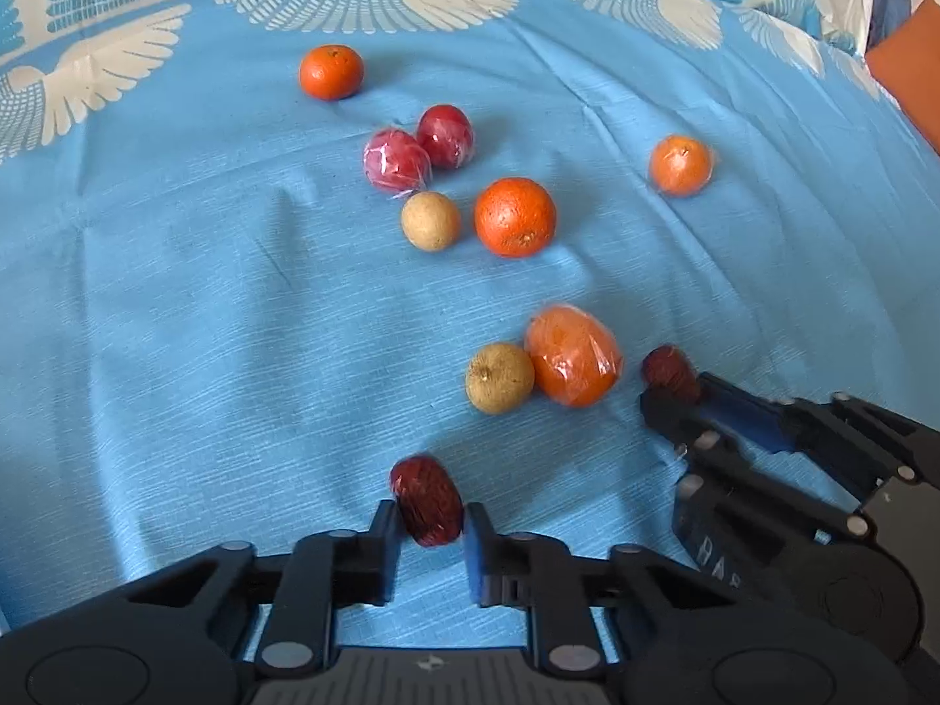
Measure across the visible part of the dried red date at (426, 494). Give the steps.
Real size: about 3.0 cm
Endpoints: (412, 456), (445, 545)
Size in the image = sqrt((445 - 412)^2 + (545 - 456)^2) = 95 px
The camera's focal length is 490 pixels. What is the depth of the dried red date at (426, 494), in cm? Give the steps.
Distance from the camera = focal length * real size / size in the image = 490 * 3.0 / 95 = 15.5 cm
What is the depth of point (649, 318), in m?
0.213
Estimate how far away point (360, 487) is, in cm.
16.8
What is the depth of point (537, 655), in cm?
6.2
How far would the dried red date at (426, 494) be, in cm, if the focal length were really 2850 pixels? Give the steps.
Distance from the camera = focal length * real size / size in the image = 2850 * 3.0 / 95 = 90.0 cm
